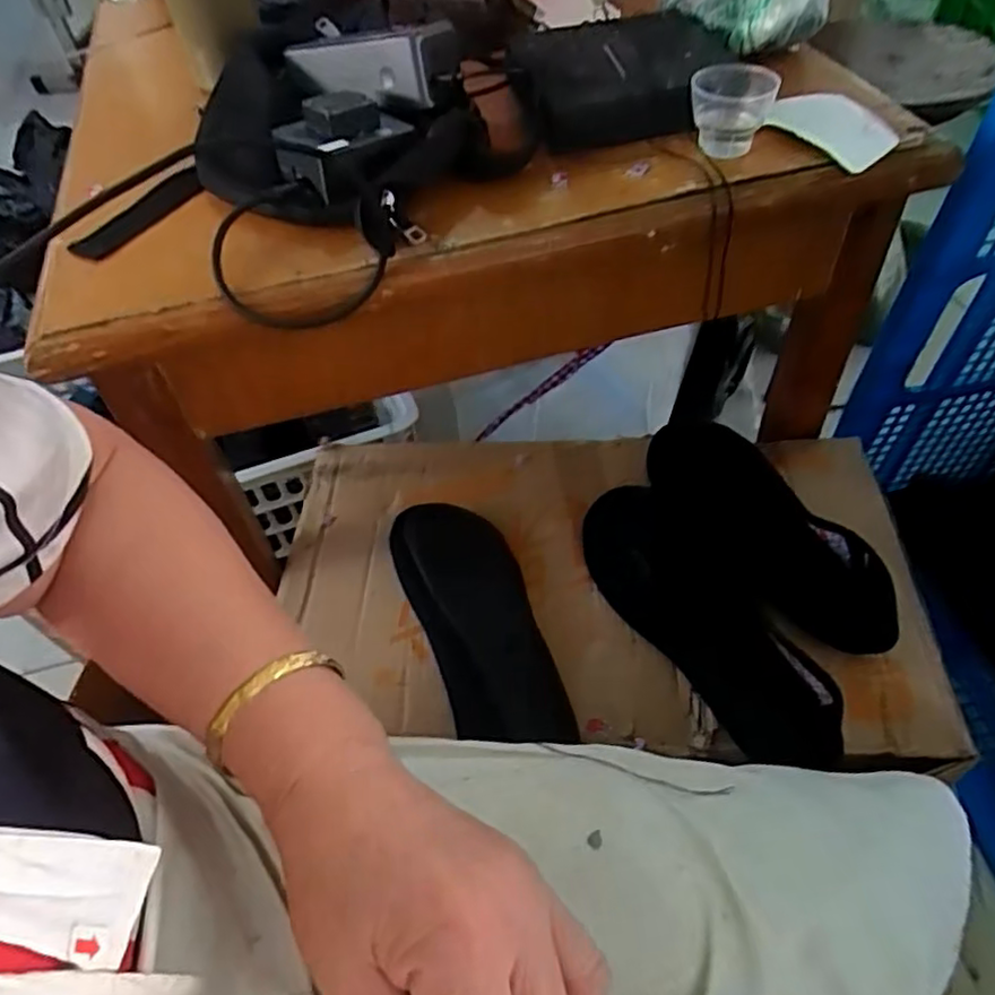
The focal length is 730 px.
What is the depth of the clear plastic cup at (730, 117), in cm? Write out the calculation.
Edges: (735, 62), (735, 158)
True size ≈ 6.7 cm
Size in the image = 158 - 62 = 96 px
Distance = focal length * true size / size in the image = 730 * 6.7 / 96 = 50.9 cm
